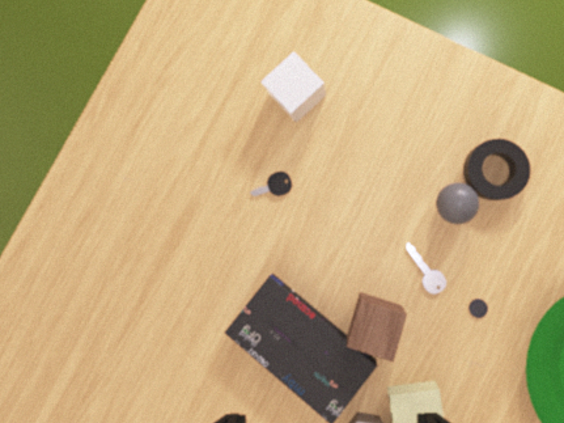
Operator here: in the gripper camera, should I jog up or down to aim at the cube at (295, 87)?
(A) up
(B) down
A
With respect to the gripper, is the cube at (295, 87) located on the left or on the right?
(A) left
(B) right
A
Find the gripper-frame vertical offset from the pointing axis to the ball at (457, 203). I need it in centimetres.
up 1.1 cm
